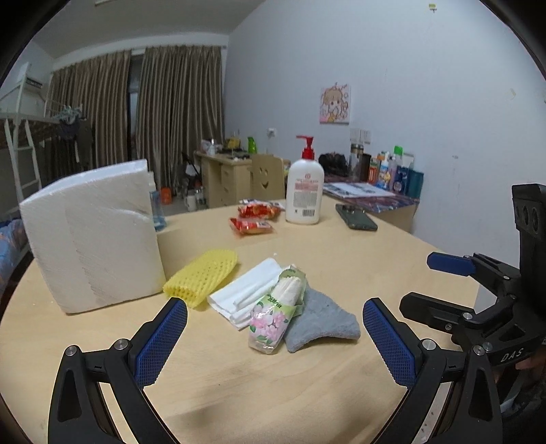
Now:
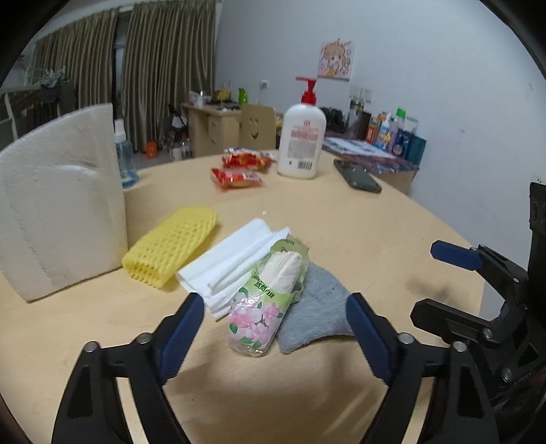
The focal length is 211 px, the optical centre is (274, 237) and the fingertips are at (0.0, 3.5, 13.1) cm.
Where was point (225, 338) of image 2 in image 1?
[246, 342]
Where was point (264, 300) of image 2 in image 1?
[275, 309]
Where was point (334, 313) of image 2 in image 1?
[328, 321]
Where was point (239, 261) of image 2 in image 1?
[256, 288]
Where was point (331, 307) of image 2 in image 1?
[326, 317]
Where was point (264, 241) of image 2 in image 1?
[275, 274]
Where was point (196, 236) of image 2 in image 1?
[222, 270]
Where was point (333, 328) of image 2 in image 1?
[326, 330]
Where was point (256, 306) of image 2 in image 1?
[269, 313]
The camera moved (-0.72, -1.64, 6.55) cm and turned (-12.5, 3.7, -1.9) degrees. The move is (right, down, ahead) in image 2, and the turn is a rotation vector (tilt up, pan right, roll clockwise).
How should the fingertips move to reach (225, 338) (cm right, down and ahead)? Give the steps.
Match in image 1: (246, 342)
Lens distortion: large, but it mostly cancels out here
Corrected for the turn = (246, 342) rotated by (12.5, -3.7, 1.9) degrees = (232, 289)
Parallax in y = 289 - 338 = -49 px
Pixels from centre = 289 - 237 = 52 px
Depth = (focal length * move down - pixels from centre * move ahead) / parallax = (211 * (-1.64) - 52 * 6.55) / (-49) = (-346.04 - 340.6) / (-49) = -686.64 / (-49) = 14.0 cm
Right of the camera ~ -3.7 cm
Down from the camera ~ 7.5 cm
Offset = (right, down, depth) - fingertips = (-3.7, 7.5, 14.0) - (0.0, 3.5, 13.1) = (-3.7, 4.0, 0.9) cm
Between the fingers? no
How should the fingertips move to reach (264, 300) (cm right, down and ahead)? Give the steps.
Match in image 1: (275, 309)
Lens distortion: small
Corrected for the turn = (275, 309) rotated by (12.5, -3.7, 1.9) degrees = (260, 260)
Parallax in y = 260 - 300 = -40 px
Pixels from centre = 260 - 237 = 23 px
Depth = (focal length * move down - pixels from centre * move ahead) / parallax = (211 * (-1.64) - 23 * 6.55) / (-40) = (-346.04 - 150.65) / (-40) = -496.69 / (-40) = 12.4 cm
Right of the camera = (x - centre x) * depth / focal length = (264 - 274) * 12.4 / 211 = -0.6 cm
Down from the camera = (y - centre y) * depth / focal length = (300 - 237) * 12.4 / 211 = 3.7 cm
Offset = (right, down, depth) - fingertips = (-0.6, 3.7, 12.4) - (0.0, 3.5, 13.1) = (-0.6, 0.2, -0.7) cm
Between the fingers? yes
